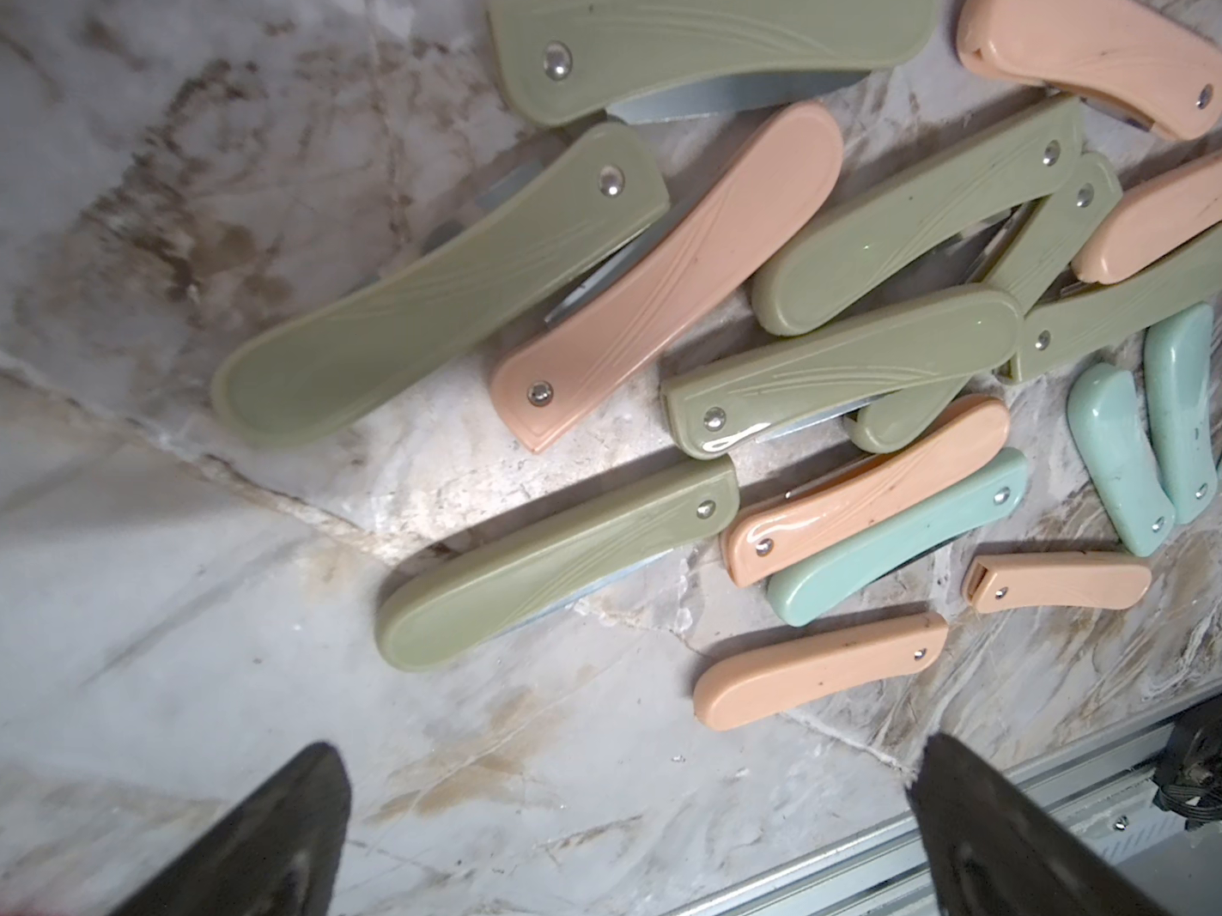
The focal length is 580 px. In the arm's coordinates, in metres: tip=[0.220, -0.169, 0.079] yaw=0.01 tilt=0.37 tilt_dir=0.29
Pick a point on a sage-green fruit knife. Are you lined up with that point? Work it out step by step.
Sage-green fruit knife: at (764, 27)
Spot straight below the gripper: (550, 569)
Gap right in the image ≈ 0.050 m
Gap up in the image ≈ 0.113 m
Image right, in the arm's axes = (cos(yaw), sin(yaw)) = (cos(0.01), sin(0.01)) = (1.000, 0.010)
Image up, in the arm's axes = (-sin(yaw), cos(yaw)) = (-0.010, 1.000)
Move = gap right × image right + gap up × image up = 0.050 × (1.000, 0.010) + 0.113 × (-0.010, 1.000) = (0.049, 0.114) m
Target = tip + move = (0.220, -0.169) + (0.049, 0.114) = (0.269, -0.055) m
Distance to move = √(0.049² + 0.114²) = 0.124 m
Lined up (within 0.02 m)? 0.124 ≥ 0.02, so no
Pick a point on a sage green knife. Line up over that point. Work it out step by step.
Sage green knife: at (318, 371)
Spot straight below the gripper: (550, 569)
Gap right in the image ≈ -0.043 m
Gap up in the image ≈ 0.052 m
Image right, in the arm's axes = (cos(yaw), sin(yaw)) = (cos(0.01), sin(0.01)) = (1.000, 0.010)
Image up, in the arm's axes = (-sin(yaw), cos(yaw)) = (-0.010, 1.000)
Move = gap right × image right + gap up × image up = -0.043 × (1.000, 0.010) + 0.052 × (-0.010, 1.000) = (-0.044, 0.052) m
Target = tip + move = (0.220, -0.169) + (-0.044, 0.052) = (0.176, -0.117) m
Distance to move = √((-0.044)² + 0.052²) = 0.068 m
Already lined up (within 0.02 m)? 0.068 ≥ 0.02, so no
